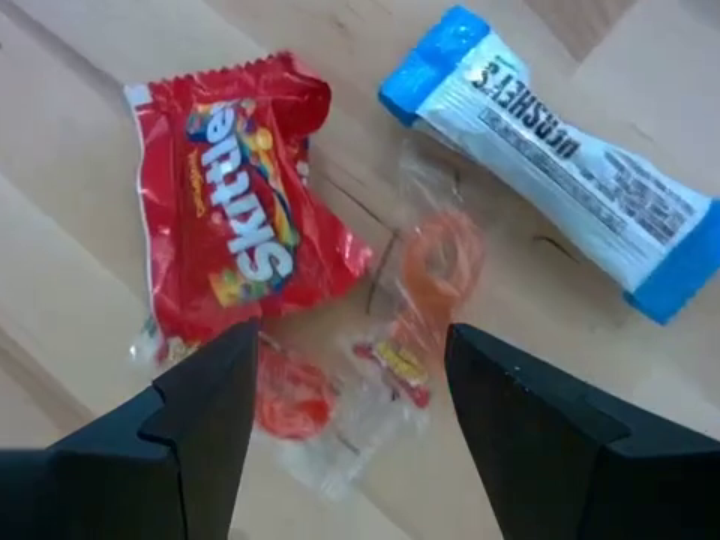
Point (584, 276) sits 0.139 m from the camera.
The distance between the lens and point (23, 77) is 0.153 m.
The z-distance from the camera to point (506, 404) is 0.085 m.
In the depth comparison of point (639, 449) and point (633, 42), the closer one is point (639, 449).
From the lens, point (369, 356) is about 0.145 m away.
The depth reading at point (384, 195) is 0.142 m.
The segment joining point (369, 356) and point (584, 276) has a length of 0.063 m.
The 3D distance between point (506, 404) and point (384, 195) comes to 0.074 m.
